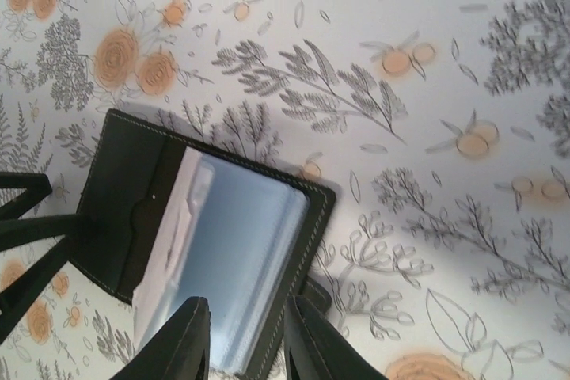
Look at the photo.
[request] To reach the black cover at x=137, y=161 from the image centre, should the gripper move away from or towards the image's right edge?
[reply] Away from
[request] Would the horizontal pixel coordinate of the centre be smaller than that of the card holder at x=132, y=184?
[reply] No
